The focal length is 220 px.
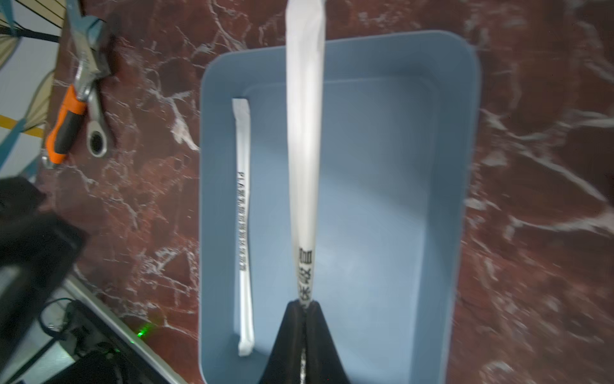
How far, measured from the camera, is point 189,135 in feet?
0.74

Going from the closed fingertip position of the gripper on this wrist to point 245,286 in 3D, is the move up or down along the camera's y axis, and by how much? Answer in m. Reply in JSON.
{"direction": "down", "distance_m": 0.036}

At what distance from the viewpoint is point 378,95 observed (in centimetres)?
16.9

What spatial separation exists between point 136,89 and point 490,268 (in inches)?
14.61

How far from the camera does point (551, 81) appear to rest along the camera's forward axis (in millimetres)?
143

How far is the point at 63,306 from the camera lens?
0.30 metres

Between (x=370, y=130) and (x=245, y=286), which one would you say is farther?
(x=245, y=286)

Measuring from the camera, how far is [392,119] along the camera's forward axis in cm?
16.7

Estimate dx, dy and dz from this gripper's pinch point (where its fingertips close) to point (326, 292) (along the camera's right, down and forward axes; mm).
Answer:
(20, 35, 94)

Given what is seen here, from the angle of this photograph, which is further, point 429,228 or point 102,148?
point 102,148

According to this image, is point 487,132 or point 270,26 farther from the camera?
point 270,26

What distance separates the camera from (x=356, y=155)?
175mm

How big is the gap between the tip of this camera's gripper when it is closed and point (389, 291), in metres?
0.11

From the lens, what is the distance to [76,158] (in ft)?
0.90

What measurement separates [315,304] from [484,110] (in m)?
0.17

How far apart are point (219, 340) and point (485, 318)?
0.745 feet

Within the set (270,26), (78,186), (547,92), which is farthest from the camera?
(78,186)

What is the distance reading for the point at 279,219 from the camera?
0.642 ft

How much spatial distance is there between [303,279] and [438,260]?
135 millimetres

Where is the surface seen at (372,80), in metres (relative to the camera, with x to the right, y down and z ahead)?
(0.055, -0.080, 0.169)

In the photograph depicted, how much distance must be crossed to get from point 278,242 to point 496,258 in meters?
0.17

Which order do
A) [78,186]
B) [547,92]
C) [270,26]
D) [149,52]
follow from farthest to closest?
[78,186] > [149,52] > [270,26] > [547,92]

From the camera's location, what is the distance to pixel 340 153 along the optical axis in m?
0.18

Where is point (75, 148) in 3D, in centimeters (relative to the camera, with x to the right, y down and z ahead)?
(-29.0, -4.8, 27.4)

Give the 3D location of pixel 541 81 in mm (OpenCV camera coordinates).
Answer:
(161, -68, 145)

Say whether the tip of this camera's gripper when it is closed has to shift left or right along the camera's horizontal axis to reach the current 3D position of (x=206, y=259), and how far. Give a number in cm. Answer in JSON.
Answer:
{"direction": "left", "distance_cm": 8.8}

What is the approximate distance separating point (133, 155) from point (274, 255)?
0.652 feet
